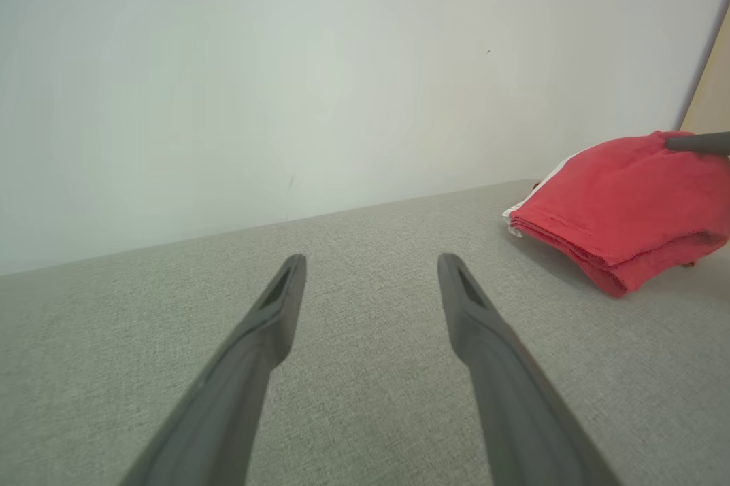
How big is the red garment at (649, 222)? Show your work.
True span ~ 14.2 cm
Edges: (582, 152), (686, 262)
Apparent span = sqrt((686 - 582)**2 + (262 - 152)**2) = 151 px
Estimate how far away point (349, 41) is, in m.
0.48
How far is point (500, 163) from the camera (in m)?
0.75
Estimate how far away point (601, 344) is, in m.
0.23
